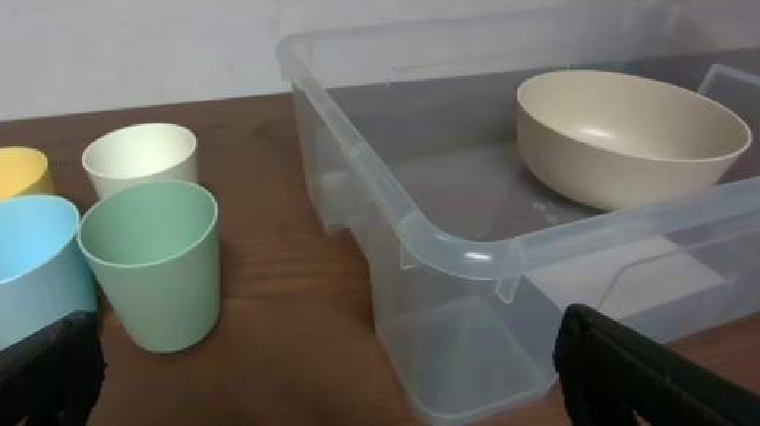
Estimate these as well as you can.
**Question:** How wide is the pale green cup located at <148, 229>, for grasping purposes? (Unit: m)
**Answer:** 0.069 m

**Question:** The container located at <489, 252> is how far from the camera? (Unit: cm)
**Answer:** 16.3 cm

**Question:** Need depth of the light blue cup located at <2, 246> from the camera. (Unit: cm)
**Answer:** 28.6 cm

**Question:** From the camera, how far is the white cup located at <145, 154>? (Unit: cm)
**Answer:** 36.5 cm

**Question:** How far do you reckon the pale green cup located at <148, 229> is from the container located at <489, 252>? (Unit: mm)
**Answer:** 223 mm

